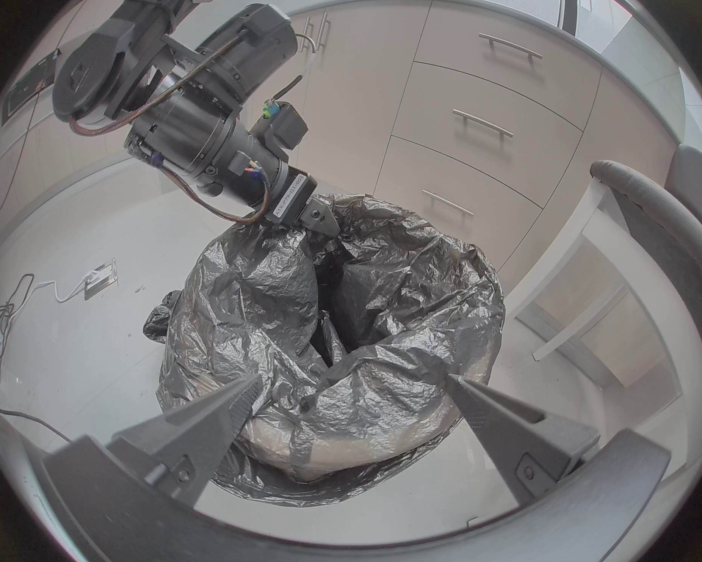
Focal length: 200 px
Need depth of the spot at 337,131 from the camera. Report lengths in centimeters. Leave out the unit. 55.4
How far does the camera sit from the spot at 314,137, in centimeters? Leave out the unit. 61.3
How far into the scene is the spot at 177,254, counting from the camera, in centimeters? Leave out the unit. 42.5
Estimate the camera's range to the spot at 405,189. Report lengths in centimeters. Leave out the unit. 53.9
